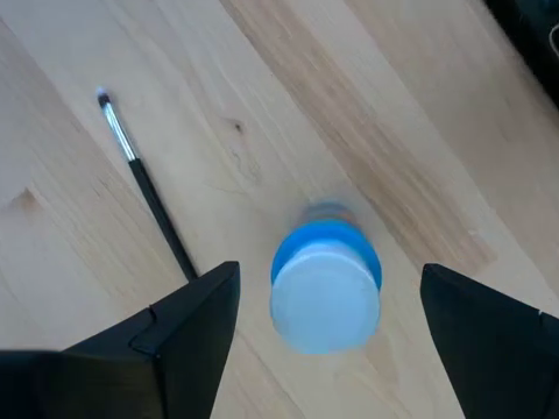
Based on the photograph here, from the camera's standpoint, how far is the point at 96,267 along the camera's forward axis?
20.6 cm

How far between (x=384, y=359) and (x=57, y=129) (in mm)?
207

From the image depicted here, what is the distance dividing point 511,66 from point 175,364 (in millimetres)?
188

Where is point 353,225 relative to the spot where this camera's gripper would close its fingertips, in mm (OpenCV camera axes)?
(22, -12, 77)

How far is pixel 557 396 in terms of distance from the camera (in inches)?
2.20

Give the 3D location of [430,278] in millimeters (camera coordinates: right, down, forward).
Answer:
(40, 18, 98)

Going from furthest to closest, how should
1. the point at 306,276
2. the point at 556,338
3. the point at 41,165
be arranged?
the point at 41,165 → the point at 306,276 → the point at 556,338

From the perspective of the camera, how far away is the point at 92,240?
0.20 metres

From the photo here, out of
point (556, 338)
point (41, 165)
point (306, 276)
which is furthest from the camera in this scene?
point (41, 165)

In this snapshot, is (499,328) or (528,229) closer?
(499,328)

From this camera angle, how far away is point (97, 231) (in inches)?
8.01

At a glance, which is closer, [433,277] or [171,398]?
[171,398]

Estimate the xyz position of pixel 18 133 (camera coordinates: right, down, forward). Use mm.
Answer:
(-138, -40, 203)

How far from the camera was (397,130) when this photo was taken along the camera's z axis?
7.04 inches

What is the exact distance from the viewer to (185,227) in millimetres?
197

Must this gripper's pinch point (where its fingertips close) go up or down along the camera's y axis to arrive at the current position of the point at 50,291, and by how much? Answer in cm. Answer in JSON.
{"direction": "down", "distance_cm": 2.5}

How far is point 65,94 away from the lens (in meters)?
0.20

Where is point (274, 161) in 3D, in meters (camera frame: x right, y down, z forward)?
(-0.002, -0.024, 0.187)

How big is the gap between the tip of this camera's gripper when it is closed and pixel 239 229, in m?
0.09

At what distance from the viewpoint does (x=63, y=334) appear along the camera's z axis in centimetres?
21.3

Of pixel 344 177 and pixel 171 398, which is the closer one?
pixel 171 398

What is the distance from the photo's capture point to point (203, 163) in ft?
0.63

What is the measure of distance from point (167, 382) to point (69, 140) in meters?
0.18

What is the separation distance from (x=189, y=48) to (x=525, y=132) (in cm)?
16.6

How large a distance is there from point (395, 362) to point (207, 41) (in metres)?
0.19

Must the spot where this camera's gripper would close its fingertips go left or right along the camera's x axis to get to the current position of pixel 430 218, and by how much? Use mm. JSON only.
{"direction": "right", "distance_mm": 59}

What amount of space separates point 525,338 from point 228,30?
0.18m
